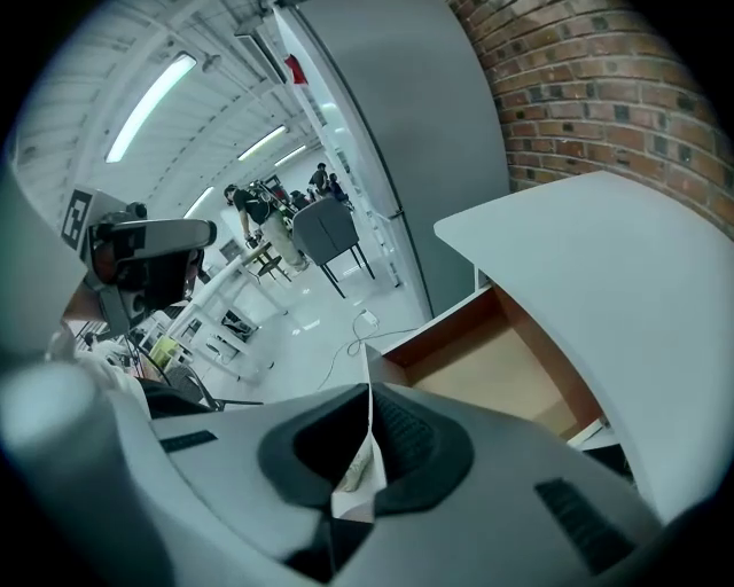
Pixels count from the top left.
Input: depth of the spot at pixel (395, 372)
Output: 38.9 cm.
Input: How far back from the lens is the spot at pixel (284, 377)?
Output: 119.9 cm.
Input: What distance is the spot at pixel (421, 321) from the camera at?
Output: 108.6 cm.
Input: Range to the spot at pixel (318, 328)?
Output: 146.1 cm.
